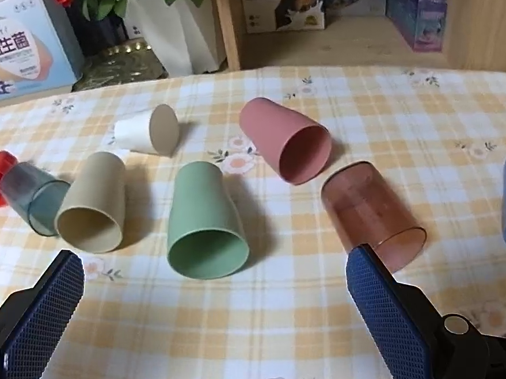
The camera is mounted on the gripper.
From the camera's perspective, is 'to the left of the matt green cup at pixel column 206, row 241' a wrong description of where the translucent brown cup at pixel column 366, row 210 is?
yes
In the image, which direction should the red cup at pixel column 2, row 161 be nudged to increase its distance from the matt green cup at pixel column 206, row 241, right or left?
left
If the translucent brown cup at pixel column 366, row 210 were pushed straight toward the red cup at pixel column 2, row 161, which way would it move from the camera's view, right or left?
left
